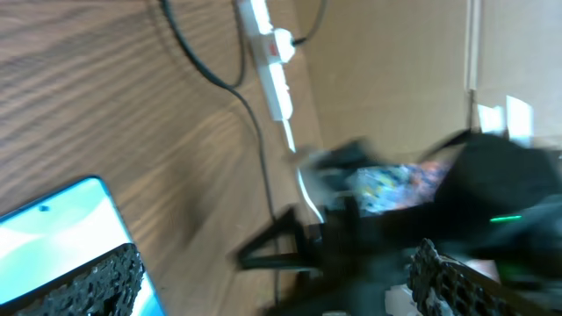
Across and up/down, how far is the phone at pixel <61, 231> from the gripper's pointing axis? Left by 124 millimetres, down by 35 millimetres
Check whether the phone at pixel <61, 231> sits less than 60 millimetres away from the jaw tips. No
